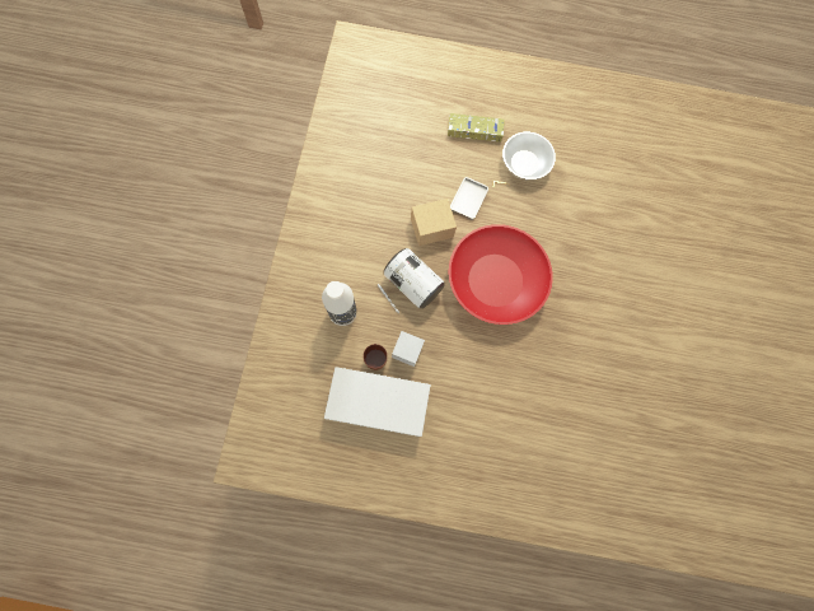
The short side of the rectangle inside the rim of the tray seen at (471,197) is 2.1 inches.
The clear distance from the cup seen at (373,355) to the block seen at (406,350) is 0.4 inches.
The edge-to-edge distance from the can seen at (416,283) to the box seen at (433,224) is 1.3 inches.
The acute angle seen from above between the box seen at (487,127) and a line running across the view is 6 deg.
